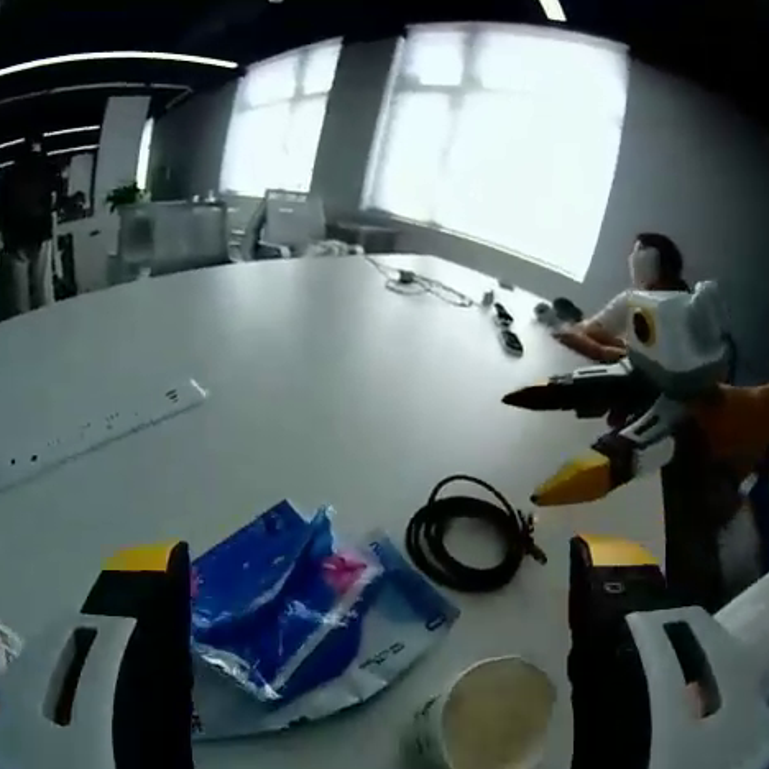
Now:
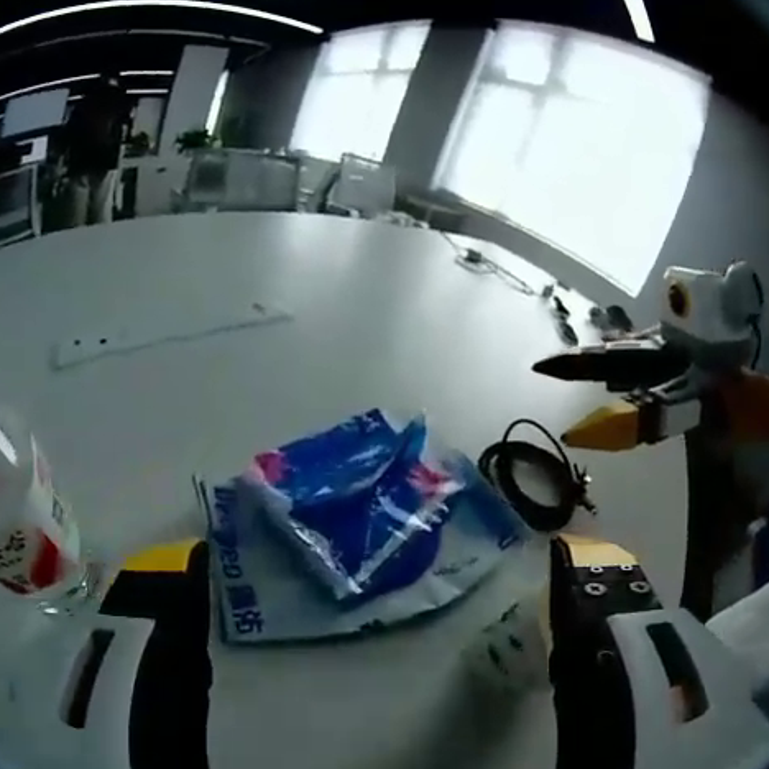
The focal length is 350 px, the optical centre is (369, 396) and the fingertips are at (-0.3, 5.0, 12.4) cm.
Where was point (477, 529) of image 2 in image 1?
[403, 613]
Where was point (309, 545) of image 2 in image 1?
[217, 665]
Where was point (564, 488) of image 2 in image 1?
[509, 541]
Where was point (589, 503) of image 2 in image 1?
[537, 551]
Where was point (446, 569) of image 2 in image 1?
[371, 660]
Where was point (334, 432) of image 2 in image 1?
[240, 536]
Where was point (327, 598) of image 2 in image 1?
[252, 702]
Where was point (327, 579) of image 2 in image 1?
[245, 689]
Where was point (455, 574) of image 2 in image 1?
[381, 664]
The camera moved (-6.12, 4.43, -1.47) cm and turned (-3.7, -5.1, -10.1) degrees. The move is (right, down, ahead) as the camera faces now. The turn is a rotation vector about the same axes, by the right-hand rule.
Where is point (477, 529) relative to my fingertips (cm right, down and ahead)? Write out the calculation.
In image 1: (403, 613)
Lens distortion: too large to triangulate
Depth ~ 23.1 cm
Right of the camera ~ 7.8 cm
Down from the camera ~ 9.6 cm
From the fingertips = (right, down, depth) - fingertips = (7.8, 9.6, 23.1) - (-0.3, 5.0, 12.4) = (8.1, 4.6, 10.7) cm
If I closed now, would that point be between the fingertips? no
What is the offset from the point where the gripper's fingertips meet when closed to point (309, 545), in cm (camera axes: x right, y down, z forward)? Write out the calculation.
In image 1: (217, 665)
Lens distortion: too large to triangulate
Depth ~ 16.0 cm
Right of the camera ~ -2.9 cm
Down from the camera ~ 7.3 cm
From the fingertips = (right, down, depth) - fingertips = (-2.9, 7.3, 16.0) - (-0.3, 5.0, 12.4) = (-2.6, 2.3, 3.6) cm
If I closed now, would that point be between the fingertips? no
